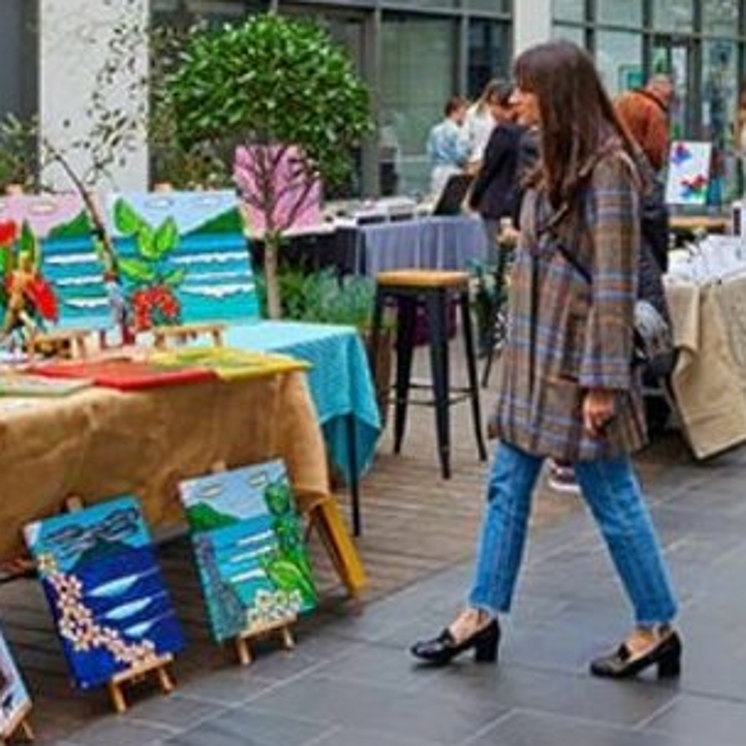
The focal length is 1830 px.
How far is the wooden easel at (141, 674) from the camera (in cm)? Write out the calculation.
Endpoints: (109, 697), (173, 671)
Real size ≈ 17.0 cm
Apparent size = √((173 − 109)² + (697 − 671)²) = 69 px
Depth = focal length × real size / apparent size = 1830 × 17.0 / 69 = 450.9 cm
